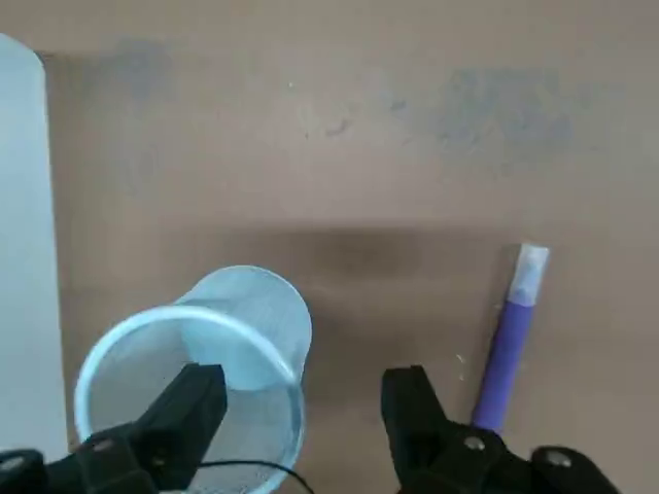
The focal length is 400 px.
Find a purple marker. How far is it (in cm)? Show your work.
Location: (488, 416)
Edge pixels: (496, 333), (524, 340)
Span in the image = sqrt((524 - 496)^2 + (340 - 333)^2) = 29 px
Actual span ≈ 1.7 cm
Distance from the camera = focal length * actual span / span in the image = 400 * 1.7 / 29 = 23.4 cm
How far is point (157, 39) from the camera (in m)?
0.222
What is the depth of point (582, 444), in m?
0.258
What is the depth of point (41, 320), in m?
0.241
